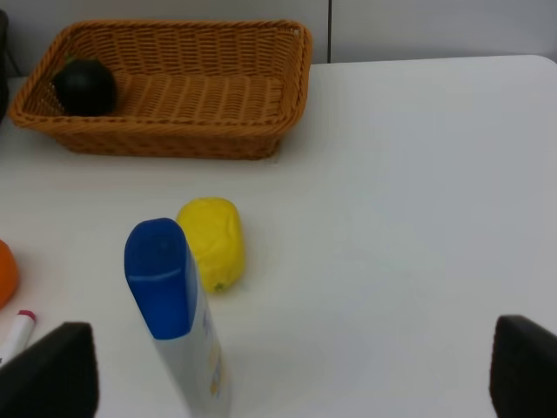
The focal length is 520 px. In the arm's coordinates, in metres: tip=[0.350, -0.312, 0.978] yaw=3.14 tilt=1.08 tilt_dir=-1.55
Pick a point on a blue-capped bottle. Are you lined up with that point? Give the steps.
Blue-capped bottle: pixel (159, 263)
Spot straight below the gripper: below the image
Gap right in the image ≈ -0.065 m
Gap up in the image ≈ 0.088 m
Image right, in the arm's axes = (cos(yaw), sin(yaw)) = (cos(3.14), sin(3.14)) = (-1.000, 0.002)
Image up, in the arm's axes = (-sin(yaw), cos(yaw)) = (-0.002, -1.000)
Move = gap right × image right + gap up × image up = -0.065 × (-1.000, 0.002) + 0.088 × (-0.002, -1.000) = (0.065, -0.088) m
Goal = tip + move = (0.350, -0.312) + (0.065, -0.088) = (0.415, -0.400) m
Distance to move = √(0.065² + (-0.088)²) = 0.109 m
Lined up (within 0.02 m)? 0.109 ≥ 0.02, so no
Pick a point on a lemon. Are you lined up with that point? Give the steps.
Lemon: pixel (210, 219)
Spot straight below the gripper: below the image
Gap right in the image ≈ -0.070 m
Gap up in the image ≈ 0.216 m
Image right, in the arm's axes = (cos(yaw), sin(yaw)) = (cos(3.14), sin(3.14)) = (-1.000, 0.002)
Image up, in the arm's axes = (-sin(yaw), cos(yaw)) = (-0.002, -1.000)
Move = gap right × image right + gap up × image up = -0.070 × (-1.000, 0.002) + 0.216 × (-0.002, -1.000) = (0.070, -0.216) m
Goal = tip + move = (0.350, -0.312) + (0.070, -0.216) = (0.420, -0.528) m
Distance to move = √(0.070² + (-0.216)²) = 0.227 m
Lined up (within 0.02 m)? 0.227 ≥ 0.02, so no
